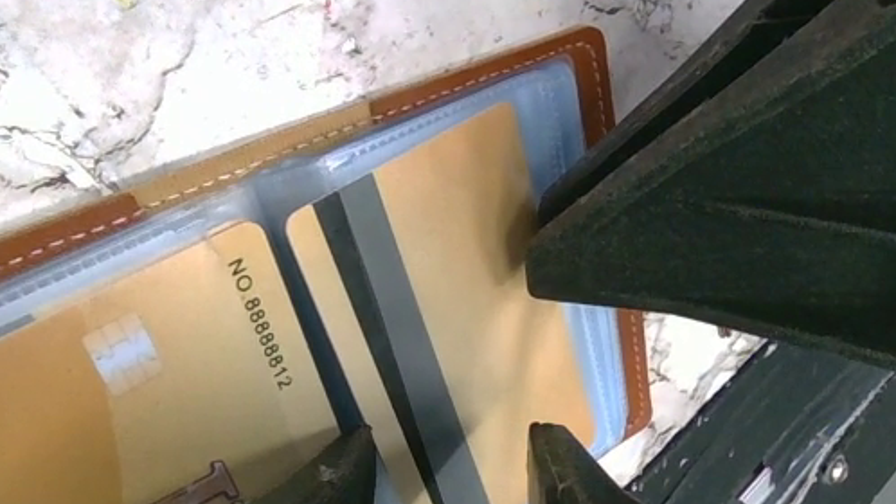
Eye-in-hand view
- What is the distance that the fingertips are from the tan credit card at (114, 422) in centimeters? Round it. Number only.
= 6
